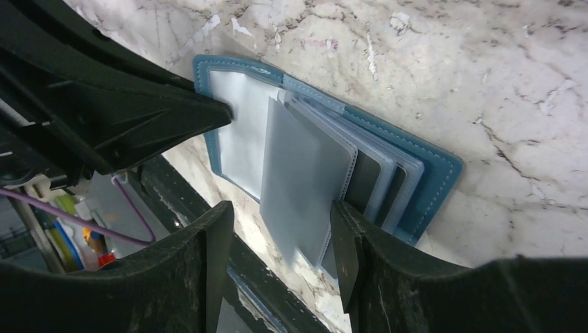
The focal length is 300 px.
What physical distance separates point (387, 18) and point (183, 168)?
0.24 m

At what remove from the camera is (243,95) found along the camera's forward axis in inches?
7.26

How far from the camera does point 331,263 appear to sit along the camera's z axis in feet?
0.57

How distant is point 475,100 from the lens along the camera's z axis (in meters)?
0.11

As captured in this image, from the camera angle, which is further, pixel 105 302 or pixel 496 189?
pixel 496 189

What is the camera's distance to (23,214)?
6.618 ft

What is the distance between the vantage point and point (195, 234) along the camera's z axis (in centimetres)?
9.7

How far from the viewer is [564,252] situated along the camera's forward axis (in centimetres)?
10.9

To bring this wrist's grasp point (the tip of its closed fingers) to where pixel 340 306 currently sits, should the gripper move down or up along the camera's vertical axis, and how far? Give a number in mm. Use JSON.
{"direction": "down", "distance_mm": 80}

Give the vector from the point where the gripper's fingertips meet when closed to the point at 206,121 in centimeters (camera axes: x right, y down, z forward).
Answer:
(-5.0, -4.8, 3.9)

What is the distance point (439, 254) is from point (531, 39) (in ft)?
0.32

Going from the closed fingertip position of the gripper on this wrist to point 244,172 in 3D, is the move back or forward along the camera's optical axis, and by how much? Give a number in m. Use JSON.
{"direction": "forward", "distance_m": 0.073}

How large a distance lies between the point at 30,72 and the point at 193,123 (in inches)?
3.10

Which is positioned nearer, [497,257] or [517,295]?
[517,295]

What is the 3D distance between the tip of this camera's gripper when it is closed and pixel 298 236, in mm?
39

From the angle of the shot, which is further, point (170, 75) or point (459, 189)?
point (170, 75)

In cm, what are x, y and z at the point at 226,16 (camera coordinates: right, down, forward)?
(-4.2, -9.1, 17.9)

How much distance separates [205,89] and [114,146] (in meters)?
0.07

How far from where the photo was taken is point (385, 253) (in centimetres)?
8.0

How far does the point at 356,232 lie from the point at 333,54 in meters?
0.09

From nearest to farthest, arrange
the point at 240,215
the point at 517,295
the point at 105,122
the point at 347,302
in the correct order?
the point at 517,295, the point at 347,302, the point at 105,122, the point at 240,215

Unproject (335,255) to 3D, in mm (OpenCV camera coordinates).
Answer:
(18, 39, 134)

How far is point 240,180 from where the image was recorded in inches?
9.04

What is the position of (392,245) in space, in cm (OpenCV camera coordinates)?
(2.8, 2.2, 8.7)

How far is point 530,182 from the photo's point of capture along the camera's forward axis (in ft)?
0.35

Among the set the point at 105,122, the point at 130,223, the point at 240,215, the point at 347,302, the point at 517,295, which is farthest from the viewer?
the point at 130,223

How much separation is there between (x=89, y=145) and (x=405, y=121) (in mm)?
164
